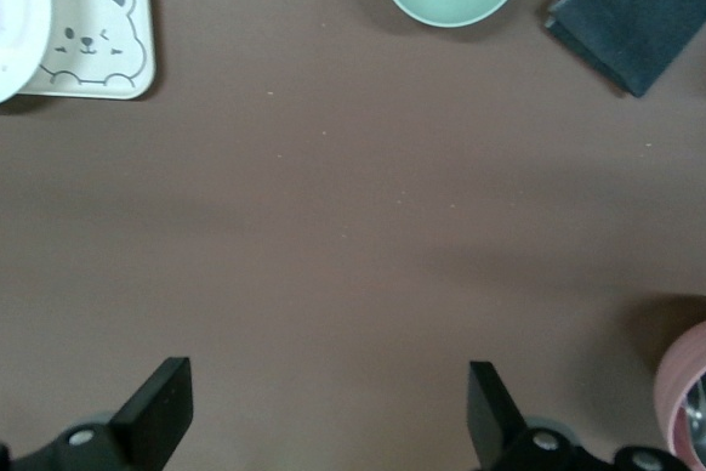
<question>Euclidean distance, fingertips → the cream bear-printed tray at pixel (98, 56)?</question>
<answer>Approximately 17 inches.</answer>
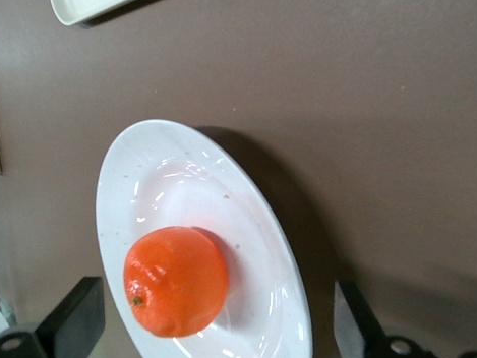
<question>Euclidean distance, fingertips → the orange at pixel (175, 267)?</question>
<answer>Approximately 4 inches.</answer>
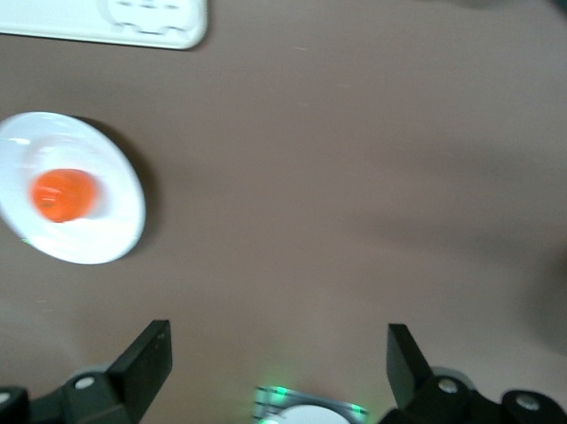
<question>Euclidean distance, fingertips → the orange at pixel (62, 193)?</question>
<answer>Approximately 18 inches.</answer>
